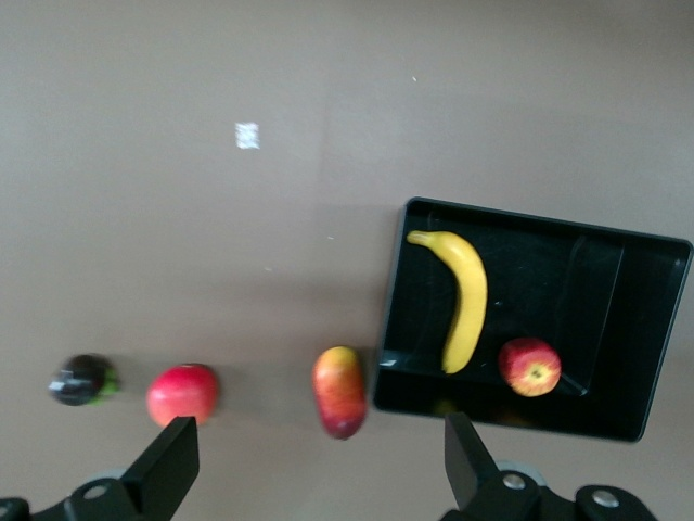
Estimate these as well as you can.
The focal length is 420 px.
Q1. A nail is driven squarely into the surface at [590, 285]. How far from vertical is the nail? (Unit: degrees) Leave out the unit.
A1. 1

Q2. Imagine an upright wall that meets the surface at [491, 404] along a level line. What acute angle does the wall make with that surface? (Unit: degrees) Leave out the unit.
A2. 3

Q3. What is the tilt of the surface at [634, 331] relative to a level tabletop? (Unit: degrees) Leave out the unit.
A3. 89

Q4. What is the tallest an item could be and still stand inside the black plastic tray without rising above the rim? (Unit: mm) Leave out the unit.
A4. 96

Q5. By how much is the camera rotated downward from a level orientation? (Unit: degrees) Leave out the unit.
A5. 81

